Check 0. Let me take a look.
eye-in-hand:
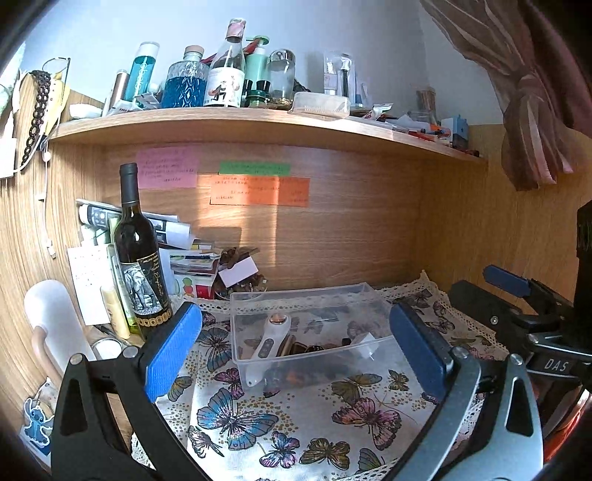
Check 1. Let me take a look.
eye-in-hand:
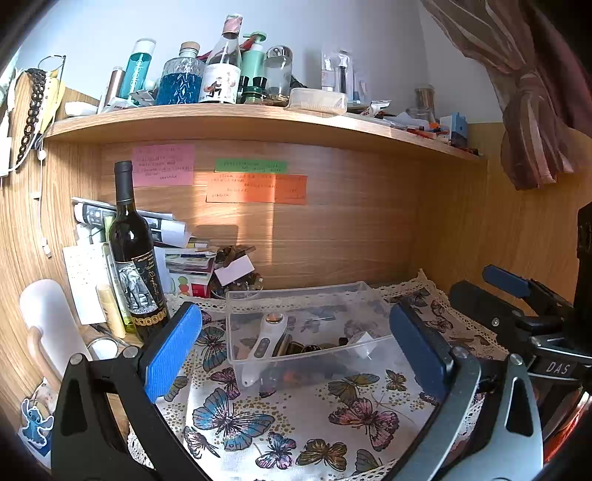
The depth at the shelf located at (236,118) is 22.1 cm.
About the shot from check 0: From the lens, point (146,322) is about 27.2 cm away.
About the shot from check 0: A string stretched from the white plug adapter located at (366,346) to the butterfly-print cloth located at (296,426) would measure 13.5 cm.
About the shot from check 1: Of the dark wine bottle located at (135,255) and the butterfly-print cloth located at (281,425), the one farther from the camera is the dark wine bottle.
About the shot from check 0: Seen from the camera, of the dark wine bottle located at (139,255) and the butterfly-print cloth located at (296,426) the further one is the dark wine bottle.
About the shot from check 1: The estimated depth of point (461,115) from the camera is 33.1 cm.
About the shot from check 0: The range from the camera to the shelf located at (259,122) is 23.0 cm.
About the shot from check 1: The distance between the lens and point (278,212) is 47.1 cm.
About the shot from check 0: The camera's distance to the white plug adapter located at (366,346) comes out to 25.8 cm.
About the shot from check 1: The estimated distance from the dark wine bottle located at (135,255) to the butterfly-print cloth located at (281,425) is 27.9 cm.
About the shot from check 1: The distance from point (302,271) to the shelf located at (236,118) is 37.5 cm.
